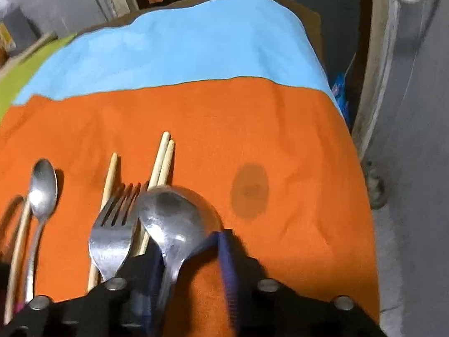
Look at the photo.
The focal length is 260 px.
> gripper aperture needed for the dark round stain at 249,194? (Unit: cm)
2.0 cm
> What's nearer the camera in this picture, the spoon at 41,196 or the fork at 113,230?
the fork
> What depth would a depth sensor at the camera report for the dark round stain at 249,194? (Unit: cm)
13.1 cm
